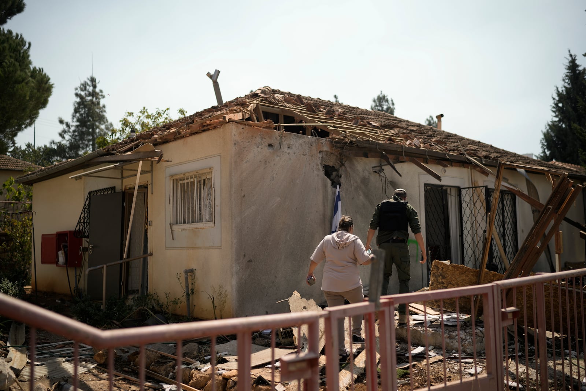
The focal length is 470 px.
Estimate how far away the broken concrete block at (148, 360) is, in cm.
552.7
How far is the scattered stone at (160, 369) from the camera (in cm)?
527.3
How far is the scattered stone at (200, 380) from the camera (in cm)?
477.7
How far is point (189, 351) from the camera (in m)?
5.57
